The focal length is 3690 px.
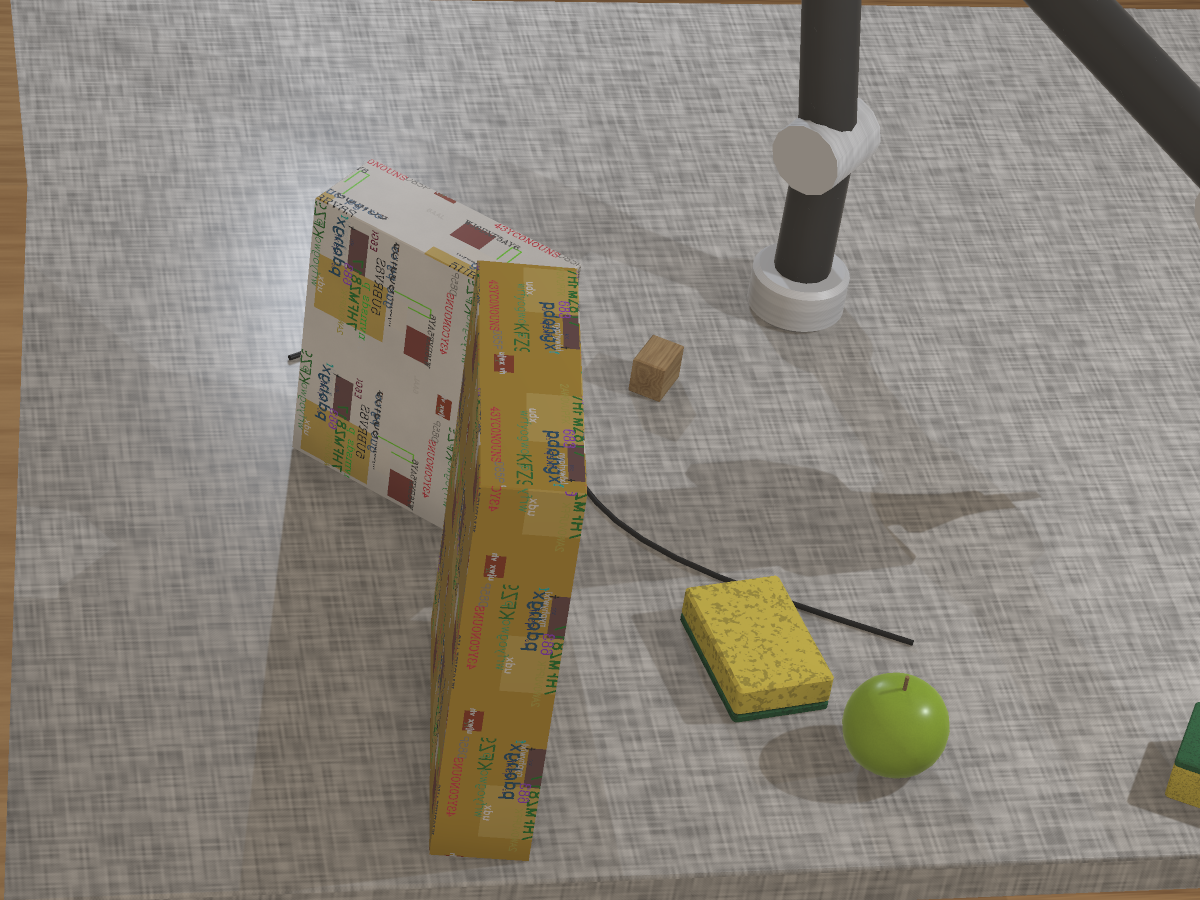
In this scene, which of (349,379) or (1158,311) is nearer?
(349,379)

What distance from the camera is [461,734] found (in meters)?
2.065

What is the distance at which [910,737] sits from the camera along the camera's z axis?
86.01 inches

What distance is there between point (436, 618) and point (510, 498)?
0.285 m

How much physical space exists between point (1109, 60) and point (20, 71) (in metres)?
0.887

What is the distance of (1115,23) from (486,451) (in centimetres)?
48.9

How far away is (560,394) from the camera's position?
2019 millimetres

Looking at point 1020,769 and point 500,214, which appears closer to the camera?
point 1020,769

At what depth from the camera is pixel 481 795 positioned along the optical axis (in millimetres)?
2095

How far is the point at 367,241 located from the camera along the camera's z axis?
2260 millimetres

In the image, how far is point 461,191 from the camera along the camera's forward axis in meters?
2.638

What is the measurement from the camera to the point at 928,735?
7.182 ft

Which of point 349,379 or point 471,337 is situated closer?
point 471,337

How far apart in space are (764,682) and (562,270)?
30.0cm

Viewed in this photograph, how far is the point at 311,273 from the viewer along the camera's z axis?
2302mm

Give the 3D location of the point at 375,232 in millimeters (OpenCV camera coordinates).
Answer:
(-137, -133, 2252)

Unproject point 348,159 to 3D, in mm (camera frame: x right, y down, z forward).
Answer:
(-181, -209, 2651)
